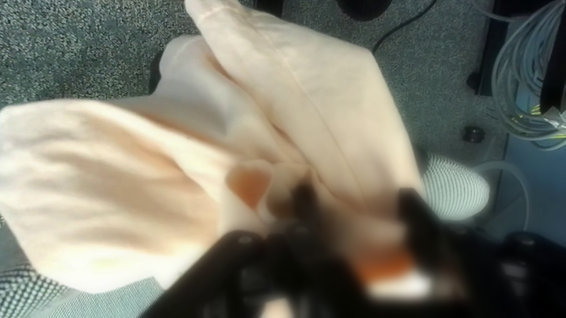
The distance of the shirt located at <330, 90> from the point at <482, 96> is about 55.3 inches.
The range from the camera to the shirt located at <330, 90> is 6.8 inches.
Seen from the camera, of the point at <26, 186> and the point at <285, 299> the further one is the point at <26, 186>.
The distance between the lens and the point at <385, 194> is 6.4 inches.
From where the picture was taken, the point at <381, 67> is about 46.0 inches away.
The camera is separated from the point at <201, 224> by 6.5 inches.
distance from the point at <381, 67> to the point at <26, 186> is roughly 44.4 inches
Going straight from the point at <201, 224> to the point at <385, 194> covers 3.1 inches.
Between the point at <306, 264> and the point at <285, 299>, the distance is 1.1 inches.
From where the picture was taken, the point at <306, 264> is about 3.9 inches away.
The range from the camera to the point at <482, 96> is 54.1 inches.
